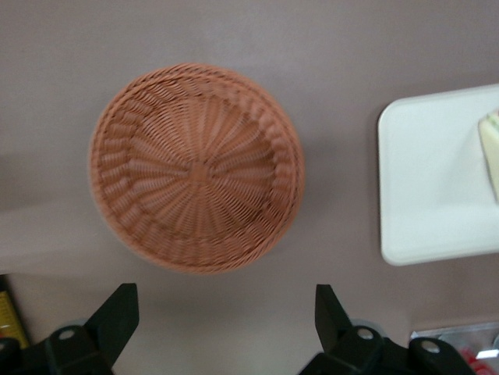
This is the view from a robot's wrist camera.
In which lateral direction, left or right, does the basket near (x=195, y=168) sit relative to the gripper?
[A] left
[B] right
[A] left
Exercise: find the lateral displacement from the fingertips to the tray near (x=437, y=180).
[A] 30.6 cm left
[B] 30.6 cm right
[B] 30.6 cm right
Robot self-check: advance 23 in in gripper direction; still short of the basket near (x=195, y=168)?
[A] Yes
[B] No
[B] No
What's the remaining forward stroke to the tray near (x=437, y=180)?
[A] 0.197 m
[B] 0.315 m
[B] 0.315 m
